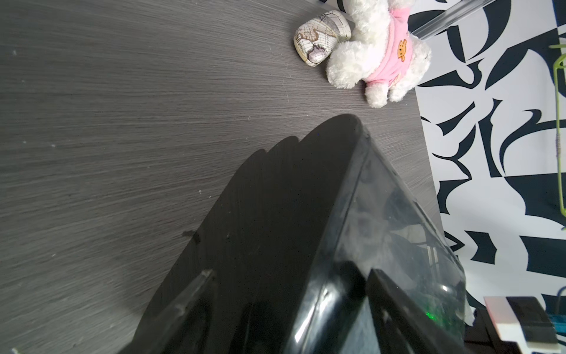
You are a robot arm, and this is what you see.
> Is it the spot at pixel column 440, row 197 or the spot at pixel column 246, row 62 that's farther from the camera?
spot at pixel column 440, row 197
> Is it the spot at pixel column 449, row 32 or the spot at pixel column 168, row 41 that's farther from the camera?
spot at pixel column 449, row 32
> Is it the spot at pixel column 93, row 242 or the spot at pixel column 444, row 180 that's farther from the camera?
spot at pixel column 444, row 180
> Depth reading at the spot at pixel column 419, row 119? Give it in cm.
65.4
